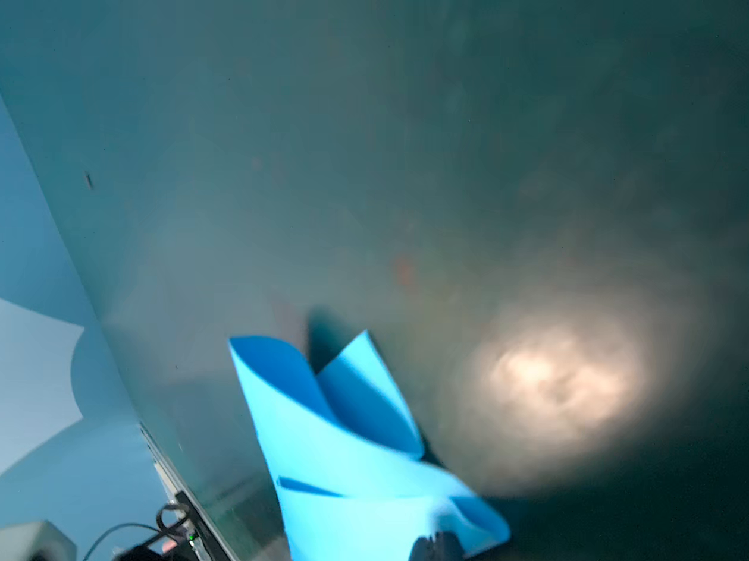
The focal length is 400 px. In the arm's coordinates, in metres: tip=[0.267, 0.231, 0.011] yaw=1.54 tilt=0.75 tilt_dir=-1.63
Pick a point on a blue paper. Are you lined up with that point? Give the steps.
Blue paper: pixel (362, 496)
Spot straight below the gripper: (439, 542)
Error right in the image ≈ -0.022 m
Error up in the image ≈ 0.003 m
Image right, in the arm's axes = (cos(yaw), sin(yaw)) = (cos(1.54), sin(1.54)) = (0.031, 1.000)
Image up, in the arm's axes = (-sin(yaw), cos(yaw)) = (-1.000, 0.031)
Move = error right × image right + error up × image up = -0.022 × (0.031, 1.000) + 0.003 × (-1.000, 0.031) = (-0.004, -0.022) m
Goal = tip + move = (0.267, 0.231) + (-0.004, -0.022) = (0.263, 0.209) m
Distance to move = √((-0.004)² + (-0.022)²) = 0.022 m
Lined up (within 0.02 m)? 0.022 ≥ 0.02, so no
